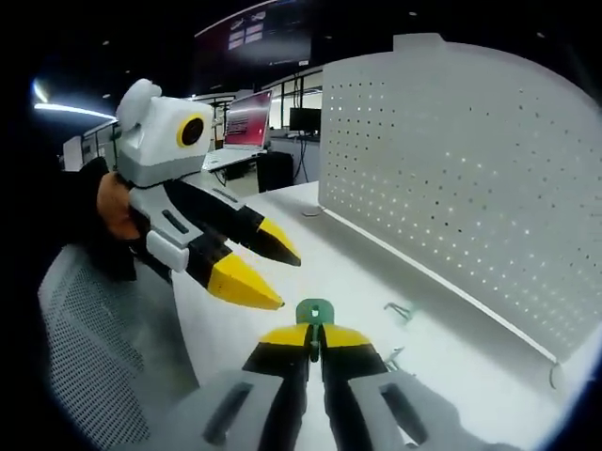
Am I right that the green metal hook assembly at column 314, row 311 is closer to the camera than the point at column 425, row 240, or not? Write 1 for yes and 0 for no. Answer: 1
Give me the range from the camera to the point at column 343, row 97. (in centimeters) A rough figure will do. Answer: Around 34 cm
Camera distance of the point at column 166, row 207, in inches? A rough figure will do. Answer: Around 4 in
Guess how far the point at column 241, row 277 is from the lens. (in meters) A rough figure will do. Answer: Around 0.11 m
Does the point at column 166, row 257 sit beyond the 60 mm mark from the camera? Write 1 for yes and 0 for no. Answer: 1
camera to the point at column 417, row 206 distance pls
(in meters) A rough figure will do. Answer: Around 0.30 m
